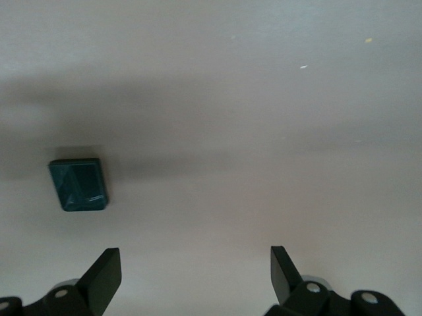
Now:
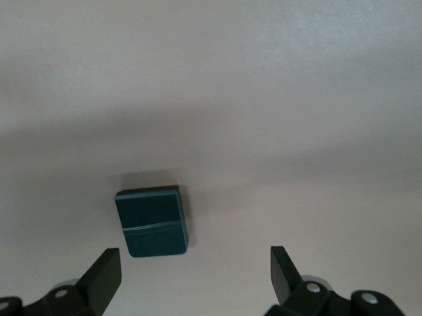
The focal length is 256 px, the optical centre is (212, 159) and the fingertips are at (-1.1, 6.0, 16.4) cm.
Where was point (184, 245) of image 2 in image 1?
[102, 203]
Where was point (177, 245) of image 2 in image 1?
[97, 204]
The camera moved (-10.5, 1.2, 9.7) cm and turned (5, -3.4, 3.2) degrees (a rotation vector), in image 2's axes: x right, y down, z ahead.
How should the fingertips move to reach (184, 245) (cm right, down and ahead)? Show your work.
Match in image 1: (102, 203)
Lens distortion: small
Without the rotation = (102, 203) rotated by (-5, 3.4, -3.2) degrees = (121, 231)
Disparity in x = 121 - 184 = -63 px
Pixels from centre = 121 - 212 = -91 px
Depth = (focal length * move right - pixels from centre * move ahead) / disparity = (256 * (-10.5) - (-91) * 9.7) / (-63) = (-2688 - (-882.7)) / (-63) = -1805.3 / (-63) = 28.7 cm
Right of the camera = (x - centre x) * depth / focal length = (184 - 212) * 28.7 / 256 = -3.1 cm
Down from the camera = (y - centre y) * depth / focal length = (245 - 159) * 28.7 / 256 = 9.6 cm
From the fingertips = (right, down, depth) - fingertips = (-3.1, 9.6, 28.7) - (-1.1, 6.0, 16.4) = (-2.0, 3.6, 12.3) cm
Would the fingertips close on that exact spot? no
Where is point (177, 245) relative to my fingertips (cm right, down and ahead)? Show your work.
Match in image 1: (97, 204)
Lens distortion: small
Without the rotation = (97, 204) rotated by (-5, 3.4, -3.2) degrees = (116, 232)
Disparity in x = 116 - 177 = -61 px
Pixels from centre = 116 - 212 = -96 px
Depth = (focal length * move right - pixels from centre * move ahead) / disparity = (256 * (-10.5) - (-96) * 9.7) / (-61) = (-2688 - (-931.2)) / (-61) = -1756.8 / (-61) = 28.8 cm
Right of the camera ≈ -4.0 cm
Down from the camera ≈ 9.9 cm
From the fingertips = (right, down, depth) - fingertips = (-4.0, 9.9, 28.8) - (-1.1, 6.0, 16.4) = (-2.9, 3.9, 12.4) cm
Would the fingertips close on that exact spot? no
